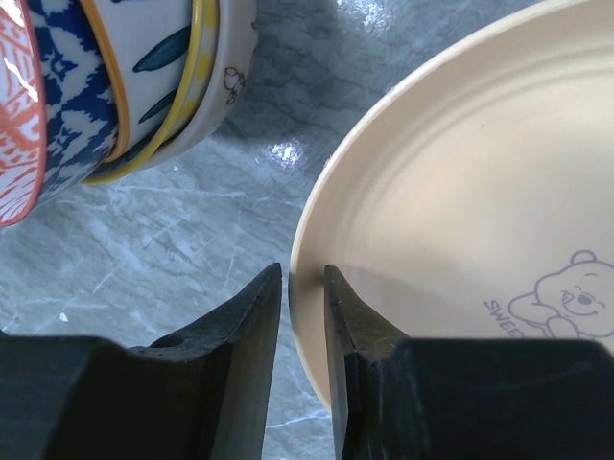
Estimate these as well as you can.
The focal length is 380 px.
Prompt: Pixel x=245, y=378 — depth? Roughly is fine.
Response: 3 inches.

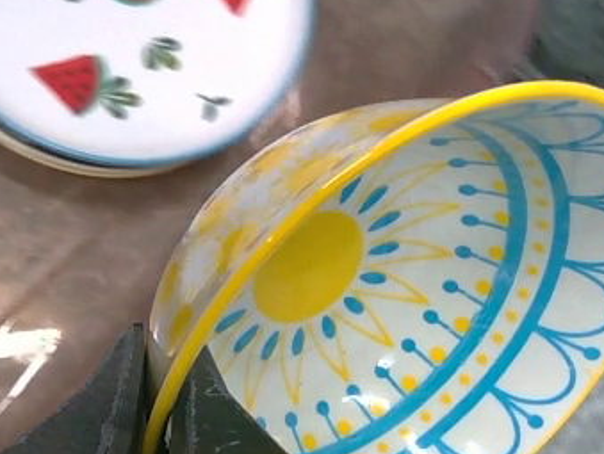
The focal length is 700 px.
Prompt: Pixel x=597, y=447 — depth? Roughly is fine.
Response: 19 inches.

